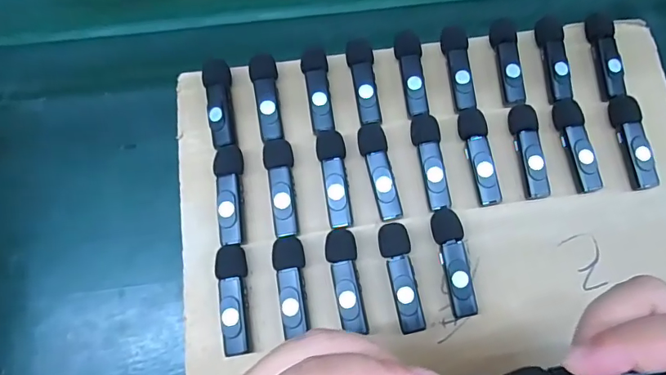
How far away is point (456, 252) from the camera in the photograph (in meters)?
0.285

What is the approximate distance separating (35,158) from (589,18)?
1.382ft

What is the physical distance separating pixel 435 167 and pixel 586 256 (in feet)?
0.376

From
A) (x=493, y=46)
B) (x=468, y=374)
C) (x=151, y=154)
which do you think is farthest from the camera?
(x=151, y=154)

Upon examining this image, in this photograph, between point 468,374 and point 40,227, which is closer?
point 468,374

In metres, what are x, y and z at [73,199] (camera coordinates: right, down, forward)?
(-0.185, 0.008, 0.352)

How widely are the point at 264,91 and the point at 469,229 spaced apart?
0.549 feet

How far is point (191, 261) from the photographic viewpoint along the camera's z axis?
1.009 feet

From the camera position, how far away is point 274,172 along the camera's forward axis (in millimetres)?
307

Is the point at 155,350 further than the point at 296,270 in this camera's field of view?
Yes

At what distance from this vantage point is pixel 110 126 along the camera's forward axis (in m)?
0.364

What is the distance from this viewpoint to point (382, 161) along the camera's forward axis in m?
0.301

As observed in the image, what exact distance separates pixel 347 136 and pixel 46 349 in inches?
9.58

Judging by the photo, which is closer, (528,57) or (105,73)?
(528,57)

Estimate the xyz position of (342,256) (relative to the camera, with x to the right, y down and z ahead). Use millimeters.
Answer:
(7, 43, 290)

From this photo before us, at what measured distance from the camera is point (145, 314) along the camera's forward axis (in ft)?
1.074

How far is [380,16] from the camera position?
38.1 centimetres

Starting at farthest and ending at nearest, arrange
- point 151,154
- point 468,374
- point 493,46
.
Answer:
point 151,154, point 493,46, point 468,374

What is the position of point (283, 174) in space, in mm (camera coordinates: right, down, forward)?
(-31, -9, 305)

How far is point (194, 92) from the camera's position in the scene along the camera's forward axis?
1.085 feet

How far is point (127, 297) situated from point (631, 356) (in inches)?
11.88

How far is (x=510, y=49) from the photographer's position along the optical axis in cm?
31.3

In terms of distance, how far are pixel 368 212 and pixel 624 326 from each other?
0.572ft
